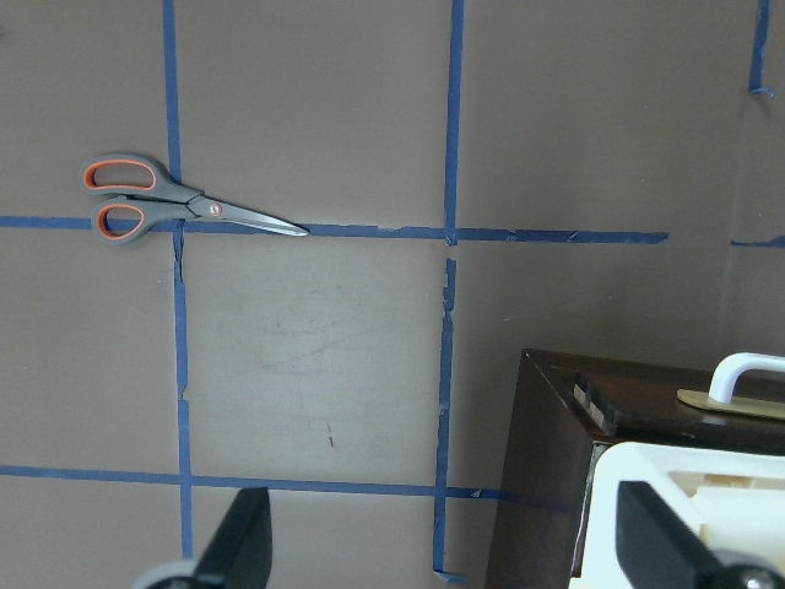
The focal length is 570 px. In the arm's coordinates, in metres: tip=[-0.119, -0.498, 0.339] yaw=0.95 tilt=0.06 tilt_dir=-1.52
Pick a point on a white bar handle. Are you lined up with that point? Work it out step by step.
White bar handle: at (734, 365)
Spot straight below the gripper: (429, 305)
Error right in the image ≈ 0.180 m
Error up in the image ≈ -0.010 m
Image right, in the arm's axes = (cos(yaw), sin(yaw)) = (cos(0.95), sin(0.95)) = (0.582, 0.813)
Image up, in the arm's axes = (-sin(yaw), cos(yaw)) = (-0.813, 0.582)
Move = error right × image right + error up × image up = 0.180 × (0.582, 0.813) + (-0.010) × (-0.813, 0.582) = (0.113, 0.141) m
Goal = tip + move = (-0.119, -0.498) + (0.113, 0.141) = (-0.006, -0.357) m
Distance to move = √(0.113² + 0.141²) = 0.181 m
Lined up (within 0.02 m)? 0.181 ≥ 0.02, so no
